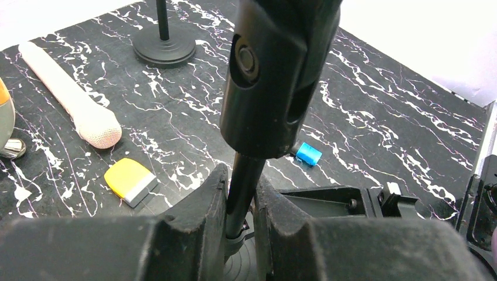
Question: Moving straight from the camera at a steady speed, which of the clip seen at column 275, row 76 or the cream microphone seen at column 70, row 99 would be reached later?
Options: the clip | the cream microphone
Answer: the cream microphone

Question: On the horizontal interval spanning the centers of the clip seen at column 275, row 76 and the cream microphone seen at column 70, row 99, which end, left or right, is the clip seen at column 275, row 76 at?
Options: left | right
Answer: right

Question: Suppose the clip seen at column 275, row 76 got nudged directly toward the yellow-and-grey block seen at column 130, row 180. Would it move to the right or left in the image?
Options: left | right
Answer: left

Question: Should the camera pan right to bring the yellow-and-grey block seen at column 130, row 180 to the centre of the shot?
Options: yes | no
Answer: no

